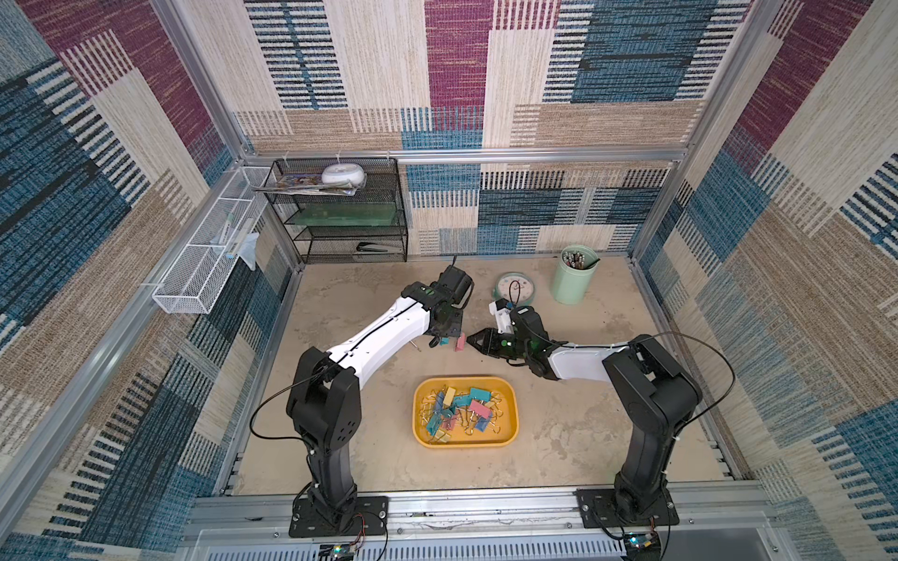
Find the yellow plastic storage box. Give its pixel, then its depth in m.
(448, 413), 0.837 m
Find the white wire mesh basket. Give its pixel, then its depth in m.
(192, 284), 0.712 m
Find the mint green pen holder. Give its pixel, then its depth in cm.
(570, 285), 105.3 cm
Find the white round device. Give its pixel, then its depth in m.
(342, 173), 0.918 m
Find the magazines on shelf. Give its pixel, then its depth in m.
(291, 184), 0.928 m
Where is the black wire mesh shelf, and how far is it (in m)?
(351, 209), 1.074 m
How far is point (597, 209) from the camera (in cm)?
113.5
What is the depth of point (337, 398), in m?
0.466
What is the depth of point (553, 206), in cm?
112.3
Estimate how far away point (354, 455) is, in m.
0.835
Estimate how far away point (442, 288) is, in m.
0.696
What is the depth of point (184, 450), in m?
0.749
